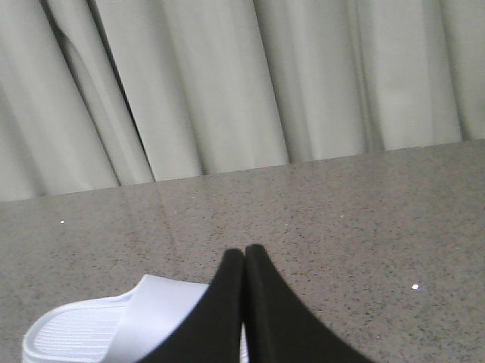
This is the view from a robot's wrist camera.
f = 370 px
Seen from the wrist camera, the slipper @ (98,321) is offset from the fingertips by 138 mm left.
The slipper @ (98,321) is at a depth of 359 mm.
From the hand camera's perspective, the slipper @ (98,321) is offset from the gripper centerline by 189 mm down.
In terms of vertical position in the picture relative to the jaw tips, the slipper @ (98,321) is further down.
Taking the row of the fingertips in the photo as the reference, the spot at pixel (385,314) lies below it.
